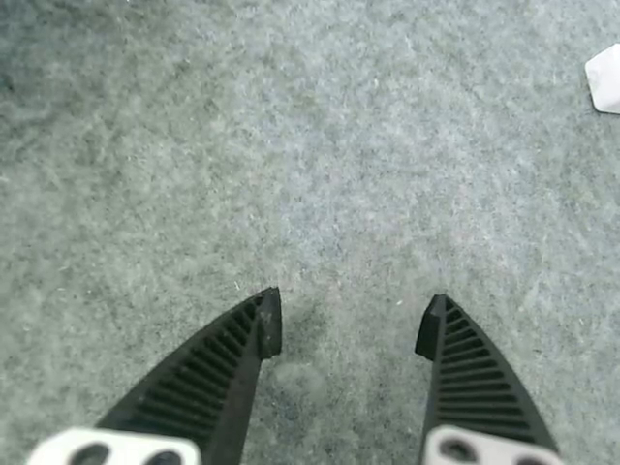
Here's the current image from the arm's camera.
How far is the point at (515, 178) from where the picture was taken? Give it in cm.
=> 19.2
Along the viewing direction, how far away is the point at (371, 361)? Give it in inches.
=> 6.1
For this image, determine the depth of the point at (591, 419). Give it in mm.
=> 174
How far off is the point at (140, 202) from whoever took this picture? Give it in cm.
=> 14.8
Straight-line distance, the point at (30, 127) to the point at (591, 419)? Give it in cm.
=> 23.3
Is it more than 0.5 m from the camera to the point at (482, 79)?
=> no
